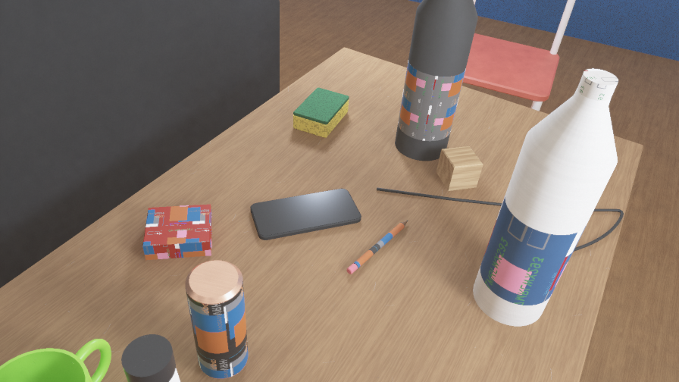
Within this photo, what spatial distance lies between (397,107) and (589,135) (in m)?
0.547

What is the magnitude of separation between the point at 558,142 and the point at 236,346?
14.60 inches

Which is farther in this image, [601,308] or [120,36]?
[601,308]

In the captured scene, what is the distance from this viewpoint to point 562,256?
582mm

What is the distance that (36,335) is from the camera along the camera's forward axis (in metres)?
0.602

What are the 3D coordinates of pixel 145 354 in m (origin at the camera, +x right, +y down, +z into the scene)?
(-0.119, 0.101, 0.336)

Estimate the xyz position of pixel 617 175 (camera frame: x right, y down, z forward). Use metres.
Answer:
(0.462, -0.026, 0.904)

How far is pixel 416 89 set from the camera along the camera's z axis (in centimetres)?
82.5

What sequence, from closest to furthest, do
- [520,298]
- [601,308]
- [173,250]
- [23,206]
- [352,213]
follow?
[520,298] < [173,250] < [352,213] < [23,206] < [601,308]

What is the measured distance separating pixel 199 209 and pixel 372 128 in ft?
1.185

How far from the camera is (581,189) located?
517mm

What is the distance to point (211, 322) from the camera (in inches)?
20.05

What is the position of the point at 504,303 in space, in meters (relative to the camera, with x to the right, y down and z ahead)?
(0.193, 0.132, 0.638)

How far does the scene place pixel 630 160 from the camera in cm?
94.0

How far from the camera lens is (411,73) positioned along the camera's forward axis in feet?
2.693

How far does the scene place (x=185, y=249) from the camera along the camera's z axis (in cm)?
69.3

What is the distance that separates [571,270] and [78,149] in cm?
78.0

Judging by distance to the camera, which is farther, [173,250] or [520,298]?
[173,250]

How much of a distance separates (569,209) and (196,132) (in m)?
0.827

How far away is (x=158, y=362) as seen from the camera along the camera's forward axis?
0.332m

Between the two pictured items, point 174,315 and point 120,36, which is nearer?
point 174,315

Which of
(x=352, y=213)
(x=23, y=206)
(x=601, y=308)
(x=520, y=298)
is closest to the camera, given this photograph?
(x=520, y=298)

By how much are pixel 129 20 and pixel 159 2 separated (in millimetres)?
70
